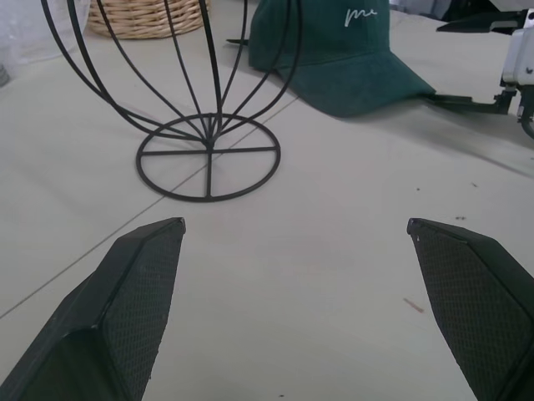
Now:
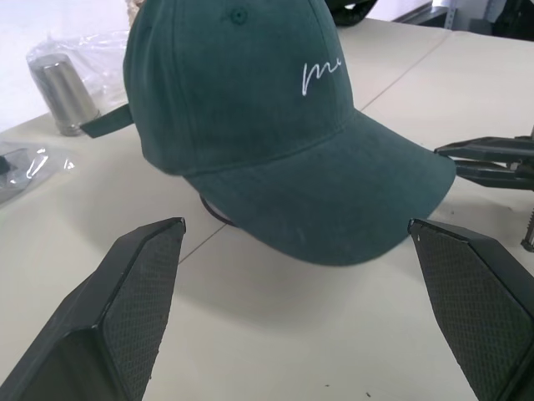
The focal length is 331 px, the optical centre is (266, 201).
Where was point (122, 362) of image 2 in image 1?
on the gripper
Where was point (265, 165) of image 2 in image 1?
moved
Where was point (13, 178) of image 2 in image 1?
out of view
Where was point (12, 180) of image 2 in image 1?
out of view
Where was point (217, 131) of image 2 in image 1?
moved
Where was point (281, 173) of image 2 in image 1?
moved
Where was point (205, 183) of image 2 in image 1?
moved
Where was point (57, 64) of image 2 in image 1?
out of view
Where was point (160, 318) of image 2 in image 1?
on the gripper
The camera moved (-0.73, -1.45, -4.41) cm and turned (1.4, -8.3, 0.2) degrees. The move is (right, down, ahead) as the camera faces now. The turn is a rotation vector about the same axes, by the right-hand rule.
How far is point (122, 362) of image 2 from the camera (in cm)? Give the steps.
Same point in image 1: it moves with the camera, so can't triangulate
Estimated depth ≈ 6.2 cm
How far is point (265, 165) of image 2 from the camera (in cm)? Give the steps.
Same point in image 1: it moved, so can't triangulate
Estimated depth ≈ 21.3 cm
